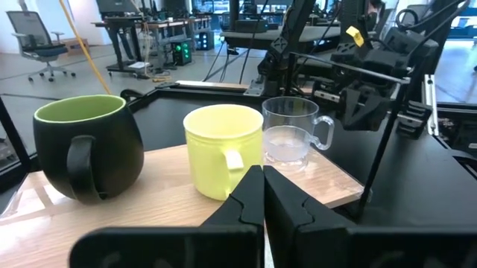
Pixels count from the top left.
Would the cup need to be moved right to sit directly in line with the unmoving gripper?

Yes.

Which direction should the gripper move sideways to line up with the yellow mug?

Left.

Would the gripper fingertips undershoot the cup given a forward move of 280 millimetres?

No.

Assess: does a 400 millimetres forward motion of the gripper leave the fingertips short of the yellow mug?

No.

